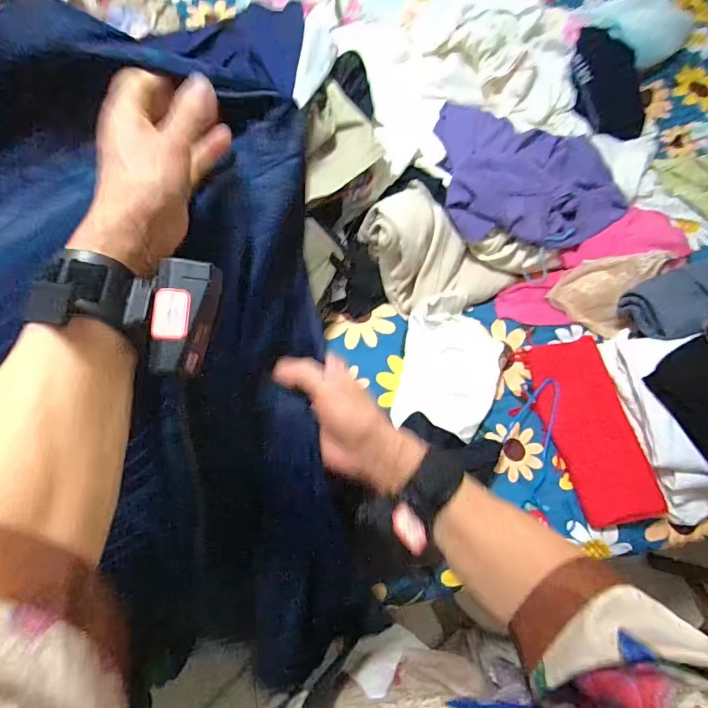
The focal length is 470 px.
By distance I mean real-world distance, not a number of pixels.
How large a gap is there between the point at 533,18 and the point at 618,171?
15.83 inches

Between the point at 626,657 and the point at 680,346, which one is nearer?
the point at 626,657

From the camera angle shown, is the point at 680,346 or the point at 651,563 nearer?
the point at 680,346

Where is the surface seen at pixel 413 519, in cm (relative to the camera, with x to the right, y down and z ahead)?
(4.5, 12.4, 34.9)

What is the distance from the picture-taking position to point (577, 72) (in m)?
1.09

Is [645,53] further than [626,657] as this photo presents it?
Yes

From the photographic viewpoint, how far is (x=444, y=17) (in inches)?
41.44

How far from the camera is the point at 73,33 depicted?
32.3cm

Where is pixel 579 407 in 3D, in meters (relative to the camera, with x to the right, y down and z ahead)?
(0.441, 0.104, 0.912)

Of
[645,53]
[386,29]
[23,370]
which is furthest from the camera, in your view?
[645,53]

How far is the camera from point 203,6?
1291 mm

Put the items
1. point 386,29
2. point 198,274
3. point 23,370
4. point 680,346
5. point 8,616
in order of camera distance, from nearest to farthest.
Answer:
point 8,616, point 23,370, point 198,274, point 680,346, point 386,29

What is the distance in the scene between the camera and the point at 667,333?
839mm

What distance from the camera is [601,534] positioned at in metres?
0.82

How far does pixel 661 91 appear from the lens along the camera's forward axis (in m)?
1.23

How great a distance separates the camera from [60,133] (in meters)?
0.36

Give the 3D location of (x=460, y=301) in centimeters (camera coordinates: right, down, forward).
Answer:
(21.4, -10.6, 93.8)

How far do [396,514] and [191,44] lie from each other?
0.88m

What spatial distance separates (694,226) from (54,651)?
4.511ft

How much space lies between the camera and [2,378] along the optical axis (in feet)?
0.74

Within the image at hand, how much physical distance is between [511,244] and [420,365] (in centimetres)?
30.5

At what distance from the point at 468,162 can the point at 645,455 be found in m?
0.64

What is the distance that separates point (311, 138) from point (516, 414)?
25.06 inches
